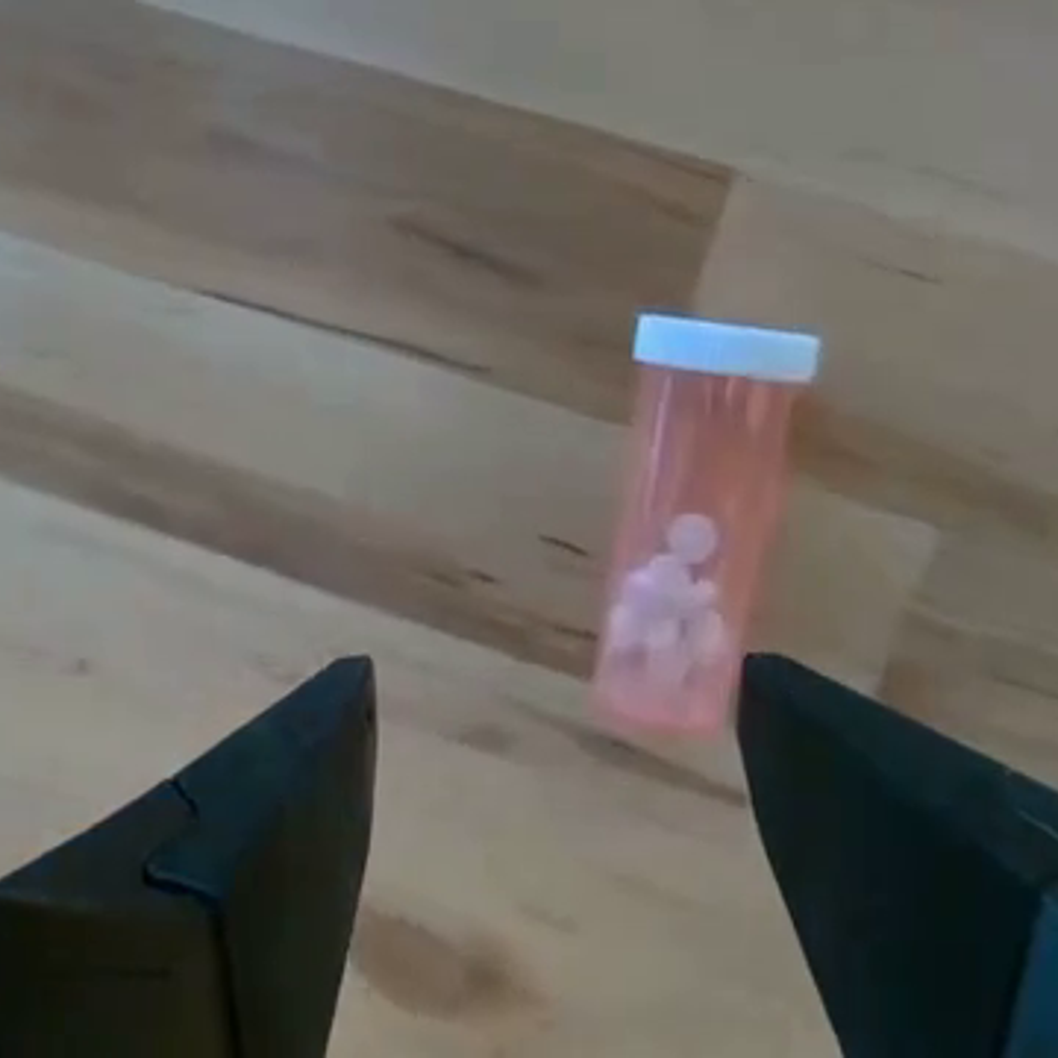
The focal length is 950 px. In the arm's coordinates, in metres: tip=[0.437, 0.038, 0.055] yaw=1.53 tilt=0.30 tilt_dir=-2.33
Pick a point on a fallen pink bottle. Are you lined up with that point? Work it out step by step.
Fallen pink bottle: at (692, 530)
Going straight down, the gripper lands at: (622, 583)
Offset right in the image ≈ 0.011 m
Offset up in the image ≈ 0.009 m
Image right, in the arm's axes = (cos(yaw), sin(yaw)) = (cos(1.53), sin(1.53)) = (0.041, 0.999)
Image up, in the arm's axes = (-sin(yaw), cos(yaw)) = (-0.999, 0.041)
Move = offset right * image right + offset up * image up = 0.011 * (0.041, 0.999) + 0.009 * (-0.999, 0.041) = (-0.009, 0.011) m
New position = tip + move = (0.437, 0.038) + (-0.009, 0.011) = (0.428, 0.049) m
Distance to move = sqrt((-0.009)^2 + 0.011^2) = 0.014 m
Lined up (within 0.02 m)? 0.014 < 0.02, so yes
